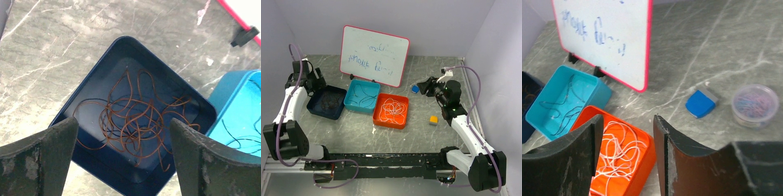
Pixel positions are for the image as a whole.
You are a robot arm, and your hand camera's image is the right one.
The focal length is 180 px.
**Question:** I need to know whether the orange tray at (645, 161) is less than 30cm from the hand's fingertips.
(A) No (B) Yes
**Answer:** B

